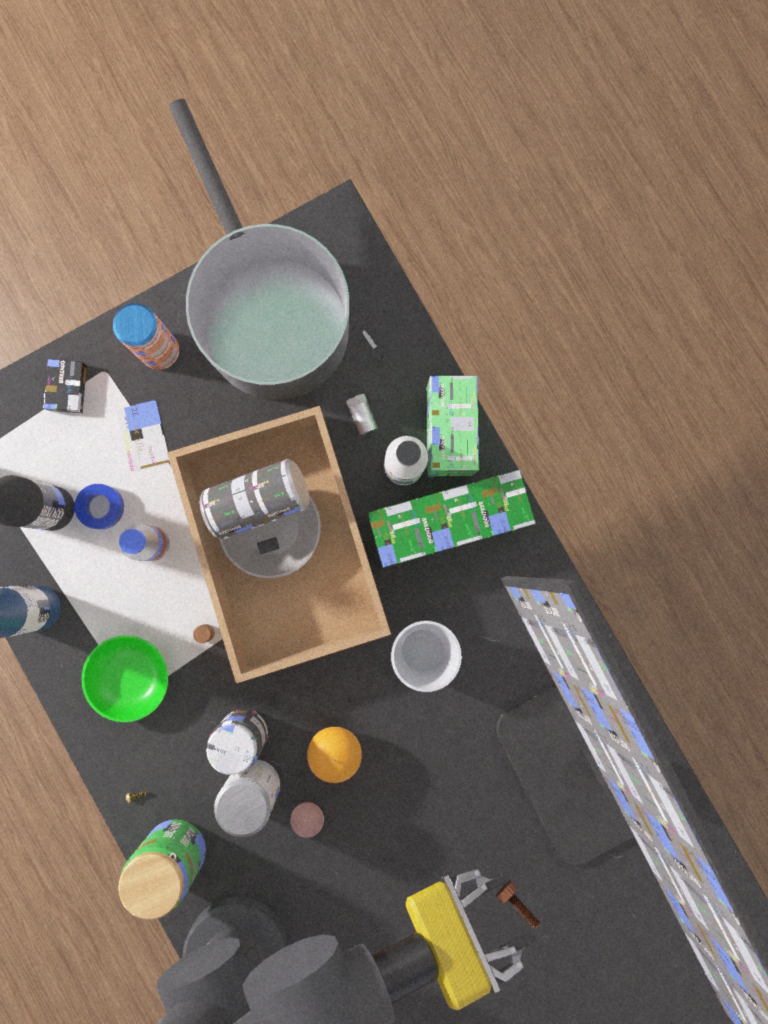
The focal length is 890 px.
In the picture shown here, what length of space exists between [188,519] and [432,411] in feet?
1.098

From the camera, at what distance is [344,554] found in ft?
3.892

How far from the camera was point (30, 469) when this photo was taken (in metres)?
1.188

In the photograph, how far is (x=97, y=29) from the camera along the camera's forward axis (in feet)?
6.717

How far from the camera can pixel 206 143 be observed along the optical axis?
2035 millimetres

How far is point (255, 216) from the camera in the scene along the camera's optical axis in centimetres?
202.7

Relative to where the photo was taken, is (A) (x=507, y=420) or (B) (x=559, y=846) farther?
(A) (x=507, y=420)

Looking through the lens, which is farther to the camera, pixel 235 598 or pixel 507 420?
pixel 507 420

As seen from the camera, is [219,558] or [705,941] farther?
[219,558]

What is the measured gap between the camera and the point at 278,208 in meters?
2.029

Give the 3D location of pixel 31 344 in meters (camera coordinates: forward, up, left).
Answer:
(1.999, 0.375, 0.790)

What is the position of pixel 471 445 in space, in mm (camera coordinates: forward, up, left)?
(1126, 84, -110)

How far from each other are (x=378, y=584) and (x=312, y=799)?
294 millimetres

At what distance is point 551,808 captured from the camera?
3.818 ft

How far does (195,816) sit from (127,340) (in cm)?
61.3

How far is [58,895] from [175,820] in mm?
983

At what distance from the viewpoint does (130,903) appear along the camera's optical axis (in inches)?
40.13
